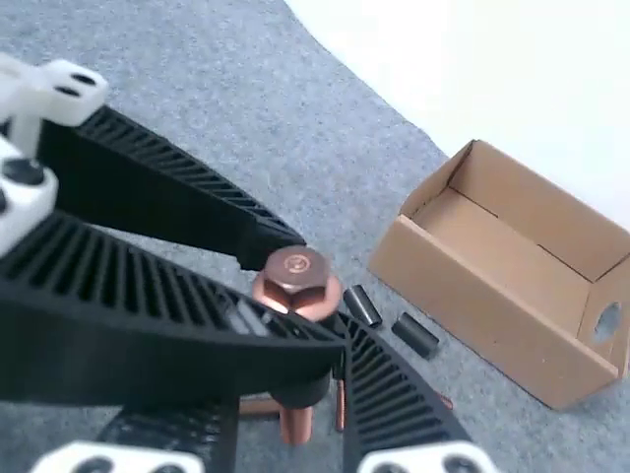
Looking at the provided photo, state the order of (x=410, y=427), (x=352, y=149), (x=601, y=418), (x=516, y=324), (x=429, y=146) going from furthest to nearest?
(x=429, y=146) > (x=352, y=149) > (x=601, y=418) > (x=516, y=324) > (x=410, y=427)

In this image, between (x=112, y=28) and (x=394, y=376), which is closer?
(x=394, y=376)

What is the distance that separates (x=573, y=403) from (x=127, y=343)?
1.153 feet

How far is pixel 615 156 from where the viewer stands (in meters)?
0.423

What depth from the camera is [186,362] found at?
0.275 feet

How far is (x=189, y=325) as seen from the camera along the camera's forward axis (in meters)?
0.085

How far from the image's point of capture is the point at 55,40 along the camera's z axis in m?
0.469

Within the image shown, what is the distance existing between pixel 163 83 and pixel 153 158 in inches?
15.90

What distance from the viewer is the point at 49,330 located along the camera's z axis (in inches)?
2.64

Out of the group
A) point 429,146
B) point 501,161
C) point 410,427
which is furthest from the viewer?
point 429,146

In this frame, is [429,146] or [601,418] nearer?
[601,418]

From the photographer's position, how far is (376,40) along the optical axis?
581mm

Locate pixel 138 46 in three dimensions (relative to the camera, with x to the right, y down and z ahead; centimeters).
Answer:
(-21.1, -21.5, 50.5)

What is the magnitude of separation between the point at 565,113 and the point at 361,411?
1.476 ft

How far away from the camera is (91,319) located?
0.070m

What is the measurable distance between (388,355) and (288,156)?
1.211 feet

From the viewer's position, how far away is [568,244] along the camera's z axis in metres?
0.457

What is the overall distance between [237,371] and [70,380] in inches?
1.25

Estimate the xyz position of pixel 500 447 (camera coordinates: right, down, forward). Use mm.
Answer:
(124, 149, 314)

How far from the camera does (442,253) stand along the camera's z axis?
1.084ft

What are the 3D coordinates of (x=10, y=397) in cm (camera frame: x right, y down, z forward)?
(-4.8, 2.5, 6.8)

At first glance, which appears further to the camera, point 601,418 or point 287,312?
point 601,418

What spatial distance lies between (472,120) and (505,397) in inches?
12.36
